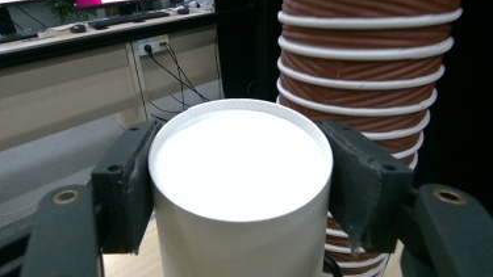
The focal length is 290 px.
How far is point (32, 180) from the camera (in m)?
1.585
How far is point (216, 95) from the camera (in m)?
1.856
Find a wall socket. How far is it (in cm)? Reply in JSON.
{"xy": [157, 46], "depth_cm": 147.2}
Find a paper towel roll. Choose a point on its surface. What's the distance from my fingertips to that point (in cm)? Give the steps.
Where the fingertips would meet: pixel (238, 138), depth ≈ 11.4 cm
Paper towel roll: pixel (239, 155), depth ≈ 8.9 cm
Forward = object depth - fingertip depth = 8.9 - 11.4 = -2.5 cm
Right of the fingertips ≈ -0.2 cm
Down from the fingertips ≈ 0.4 cm
Straight-line distance = sqrt(forward^2 + right^2 + down^2) = sqrt((-2.5)^2 + (-0.2)^2 + 0.4^2) = 2.5 cm
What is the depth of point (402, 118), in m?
0.144
